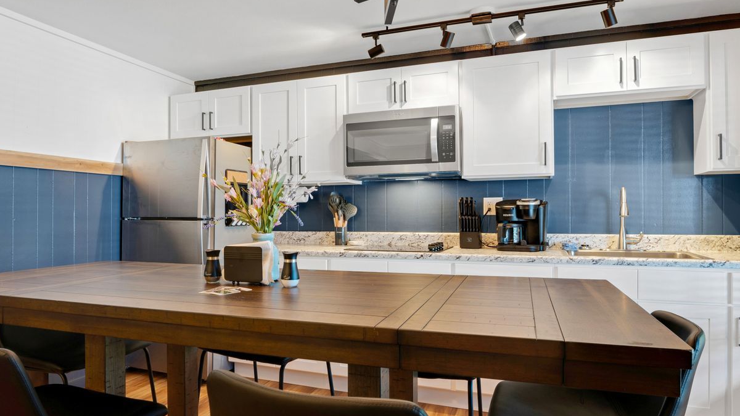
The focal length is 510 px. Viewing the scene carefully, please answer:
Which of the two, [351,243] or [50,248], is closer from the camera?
[50,248]

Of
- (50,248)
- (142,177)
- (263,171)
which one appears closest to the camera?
(263,171)

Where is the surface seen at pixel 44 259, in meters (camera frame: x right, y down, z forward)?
(-2.05, 0.32, 3.05)

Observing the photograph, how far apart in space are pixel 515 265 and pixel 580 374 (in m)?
2.05

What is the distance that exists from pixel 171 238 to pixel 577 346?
10.0 ft

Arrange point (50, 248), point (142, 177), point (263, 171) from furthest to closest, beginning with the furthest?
point (142, 177)
point (50, 248)
point (263, 171)

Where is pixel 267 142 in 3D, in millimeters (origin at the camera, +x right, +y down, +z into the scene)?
(-802, -507, 3883)

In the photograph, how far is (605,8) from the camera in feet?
9.58

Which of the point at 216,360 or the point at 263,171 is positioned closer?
the point at 263,171

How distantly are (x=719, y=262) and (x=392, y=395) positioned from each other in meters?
2.14

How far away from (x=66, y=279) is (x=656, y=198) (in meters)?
3.34

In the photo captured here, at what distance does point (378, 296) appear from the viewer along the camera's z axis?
1.49 m

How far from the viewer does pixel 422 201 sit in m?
3.85

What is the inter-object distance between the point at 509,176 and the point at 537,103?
491mm

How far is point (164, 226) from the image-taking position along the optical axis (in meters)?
3.48

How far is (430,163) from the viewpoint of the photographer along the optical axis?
3.40 metres

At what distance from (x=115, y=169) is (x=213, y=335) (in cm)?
290

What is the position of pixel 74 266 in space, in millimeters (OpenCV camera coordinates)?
(-1325, 263, 2187)

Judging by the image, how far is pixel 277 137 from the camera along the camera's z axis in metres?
3.86

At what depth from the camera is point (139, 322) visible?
4.25 ft

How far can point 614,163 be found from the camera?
135 inches

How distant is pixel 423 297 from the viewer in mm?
1461

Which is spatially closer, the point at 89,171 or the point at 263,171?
the point at 263,171
